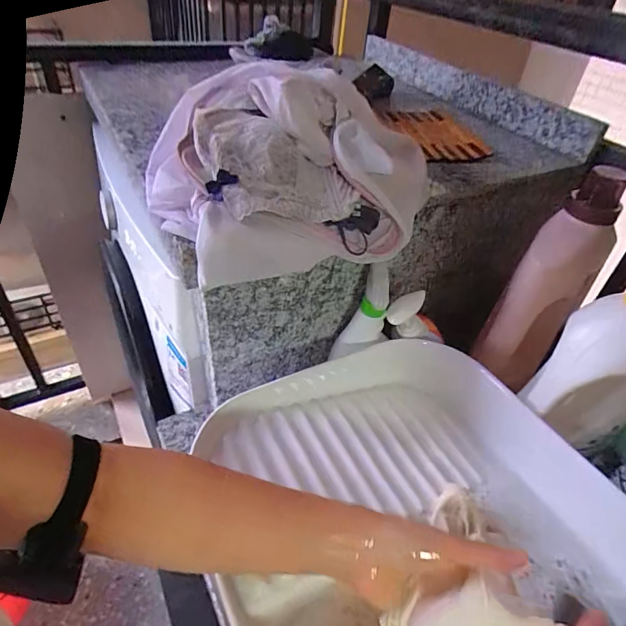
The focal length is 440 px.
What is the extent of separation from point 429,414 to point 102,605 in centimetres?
116.4

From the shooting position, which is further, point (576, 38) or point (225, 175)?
point (576, 38)

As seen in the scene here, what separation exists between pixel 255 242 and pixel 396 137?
225mm

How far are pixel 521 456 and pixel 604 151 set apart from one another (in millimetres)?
469

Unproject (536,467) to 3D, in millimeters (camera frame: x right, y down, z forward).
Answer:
(252, 174, 492)

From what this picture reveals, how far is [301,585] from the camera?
374mm

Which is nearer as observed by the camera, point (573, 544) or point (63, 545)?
point (63, 545)

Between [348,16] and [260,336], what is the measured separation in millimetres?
1092

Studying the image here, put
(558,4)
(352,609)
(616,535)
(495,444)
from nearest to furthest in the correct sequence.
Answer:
(352,609)
(616,535)
(495,444)
(558,4)

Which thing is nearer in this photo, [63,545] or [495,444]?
[63,545]

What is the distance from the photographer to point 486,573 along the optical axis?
0.34 m

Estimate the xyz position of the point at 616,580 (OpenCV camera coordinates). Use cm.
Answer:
(30.3, 26.7, 43.6)

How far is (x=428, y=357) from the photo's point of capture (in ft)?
1.83

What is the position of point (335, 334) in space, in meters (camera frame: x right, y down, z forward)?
(0.032, 0.031, 0.631)

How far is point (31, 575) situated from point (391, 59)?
1.06m

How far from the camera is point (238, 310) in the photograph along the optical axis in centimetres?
50.9

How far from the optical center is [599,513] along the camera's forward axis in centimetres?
44.9

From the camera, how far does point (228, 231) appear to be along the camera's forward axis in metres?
0.43

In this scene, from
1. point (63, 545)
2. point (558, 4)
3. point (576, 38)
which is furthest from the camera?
point (576, 38)

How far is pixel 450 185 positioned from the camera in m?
0.58

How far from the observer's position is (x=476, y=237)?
0.64 m

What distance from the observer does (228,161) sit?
0.44 meters

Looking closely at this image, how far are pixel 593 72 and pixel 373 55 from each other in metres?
1.20
